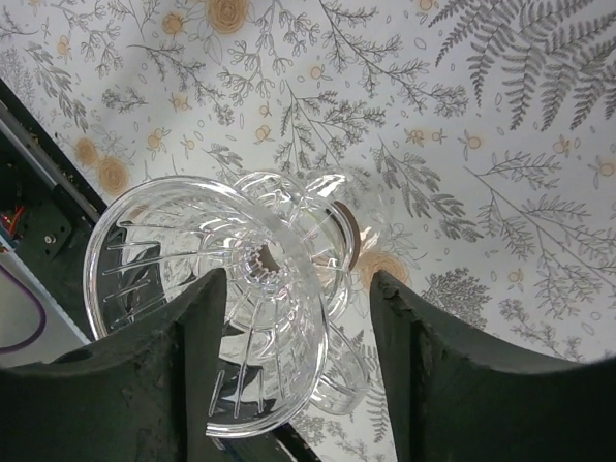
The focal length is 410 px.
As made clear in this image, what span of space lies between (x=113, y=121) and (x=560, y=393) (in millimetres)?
438

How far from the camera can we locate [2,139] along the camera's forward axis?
44.2cm

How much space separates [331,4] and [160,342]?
12.06 inches

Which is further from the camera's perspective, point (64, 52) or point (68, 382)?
point (64, 52)

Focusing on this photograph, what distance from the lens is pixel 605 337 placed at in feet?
0.985

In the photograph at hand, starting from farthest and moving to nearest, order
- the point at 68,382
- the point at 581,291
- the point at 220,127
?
the point at 220,127 → the point at 581,291 → the point at 68,382

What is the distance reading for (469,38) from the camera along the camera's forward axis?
287 millimetres

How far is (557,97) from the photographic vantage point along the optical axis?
27.8 cm

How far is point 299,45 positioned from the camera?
12.84 inches

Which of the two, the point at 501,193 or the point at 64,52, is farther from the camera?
the point at 64,52

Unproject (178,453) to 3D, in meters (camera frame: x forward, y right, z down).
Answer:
(0.093, -0.030, 0.052)

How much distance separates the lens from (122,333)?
0.089m

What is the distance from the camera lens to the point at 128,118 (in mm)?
393

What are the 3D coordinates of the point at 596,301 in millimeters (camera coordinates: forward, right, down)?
(297, 212, 52)

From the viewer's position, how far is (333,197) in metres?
0.343

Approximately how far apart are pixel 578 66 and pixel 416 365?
10.73 inches

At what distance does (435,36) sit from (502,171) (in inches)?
4.32

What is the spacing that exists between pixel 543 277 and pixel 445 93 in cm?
15.6

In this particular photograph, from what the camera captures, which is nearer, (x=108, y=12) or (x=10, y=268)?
(x=108, y=12)

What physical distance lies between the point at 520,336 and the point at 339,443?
7.90 inches

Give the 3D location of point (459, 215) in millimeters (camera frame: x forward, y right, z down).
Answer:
(315, 118, -12)

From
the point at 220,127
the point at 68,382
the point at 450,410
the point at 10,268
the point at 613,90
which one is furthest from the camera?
the point at 10,268

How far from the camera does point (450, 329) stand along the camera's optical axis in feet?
0.294
